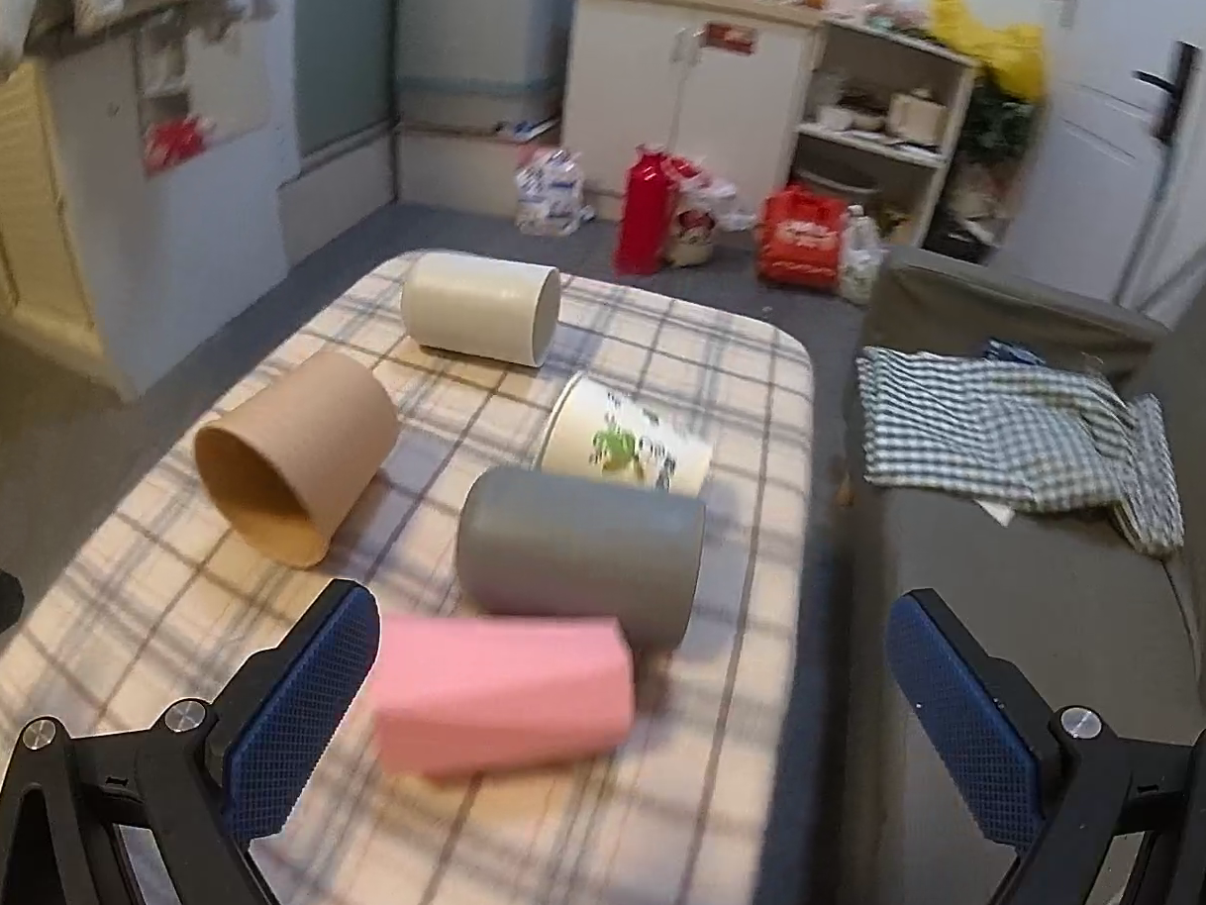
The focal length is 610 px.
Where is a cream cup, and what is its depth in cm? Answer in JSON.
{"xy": [480, 307], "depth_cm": 39.2}
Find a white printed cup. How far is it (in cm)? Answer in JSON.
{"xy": [627, 441], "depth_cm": 30.0}
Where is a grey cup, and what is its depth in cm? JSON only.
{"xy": [582, 554], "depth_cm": 24.4}
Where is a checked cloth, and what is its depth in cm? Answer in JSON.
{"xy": [1023, 431], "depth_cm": 71.2}
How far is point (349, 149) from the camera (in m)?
1.62
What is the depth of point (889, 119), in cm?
166.6
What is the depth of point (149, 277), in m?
0.98
